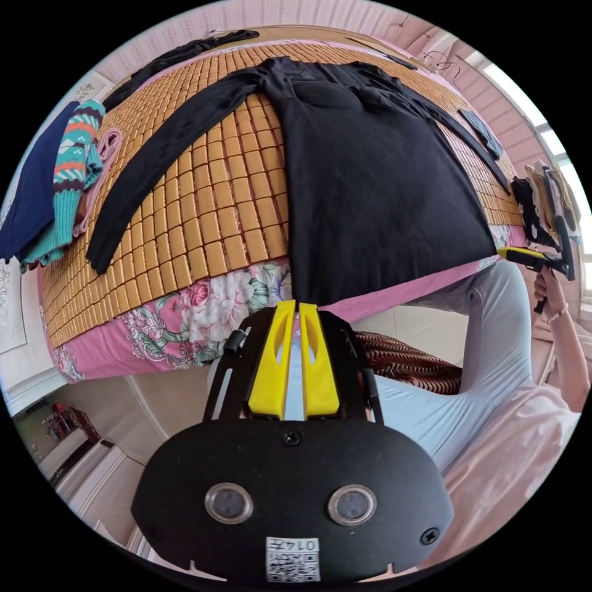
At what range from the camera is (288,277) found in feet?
0.689

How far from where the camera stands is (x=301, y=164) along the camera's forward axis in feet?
0.631

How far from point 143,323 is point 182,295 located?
0.089m

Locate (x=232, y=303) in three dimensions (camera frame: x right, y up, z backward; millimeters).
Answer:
(-79, -1, -202)

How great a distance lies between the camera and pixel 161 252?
0.605 ft

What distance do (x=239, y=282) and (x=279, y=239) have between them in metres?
0.071

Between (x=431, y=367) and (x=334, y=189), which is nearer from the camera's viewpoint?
(x=334, y=189)

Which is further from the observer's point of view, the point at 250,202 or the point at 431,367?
the point at 431,367

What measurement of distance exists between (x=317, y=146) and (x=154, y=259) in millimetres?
285

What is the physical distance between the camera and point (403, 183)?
213 millimetres

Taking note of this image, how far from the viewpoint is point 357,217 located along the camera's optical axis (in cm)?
20.7

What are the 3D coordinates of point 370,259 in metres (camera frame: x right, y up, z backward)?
(0.096, 0.056, -0.214)

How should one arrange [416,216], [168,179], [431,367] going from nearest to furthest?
[168,179]
[416,216]
[431,367]

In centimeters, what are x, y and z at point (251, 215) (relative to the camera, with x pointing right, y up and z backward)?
(-5.8, 10.9, -19.9)

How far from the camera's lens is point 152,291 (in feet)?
0.617

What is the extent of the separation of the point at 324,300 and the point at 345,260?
57 mm

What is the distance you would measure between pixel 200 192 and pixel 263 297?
170 millimetres

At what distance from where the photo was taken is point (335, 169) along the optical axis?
0.201 m

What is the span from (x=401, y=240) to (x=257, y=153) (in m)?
0.245

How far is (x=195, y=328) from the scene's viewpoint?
0.201 meters

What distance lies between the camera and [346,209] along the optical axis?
0.673ft

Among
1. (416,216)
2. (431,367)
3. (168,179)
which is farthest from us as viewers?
(431,367)
